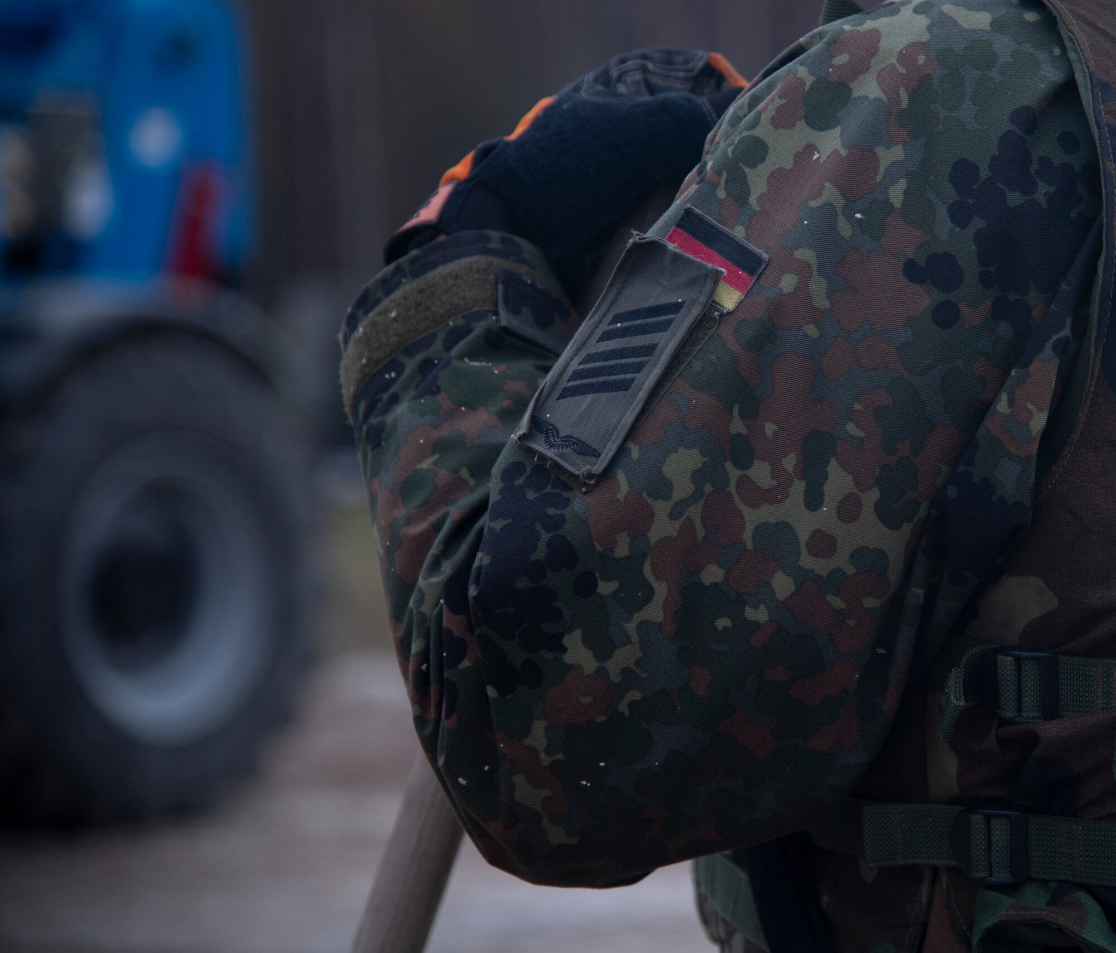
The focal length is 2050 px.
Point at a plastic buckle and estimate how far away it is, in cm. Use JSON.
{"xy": [993, 682], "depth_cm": 80.6}
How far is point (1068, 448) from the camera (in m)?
0.791
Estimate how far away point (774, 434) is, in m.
0.794
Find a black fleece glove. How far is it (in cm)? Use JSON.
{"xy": [585, 154], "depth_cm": 91.5}
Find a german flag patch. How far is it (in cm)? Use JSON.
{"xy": [718, 254], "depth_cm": 80.4}
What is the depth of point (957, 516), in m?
0.786
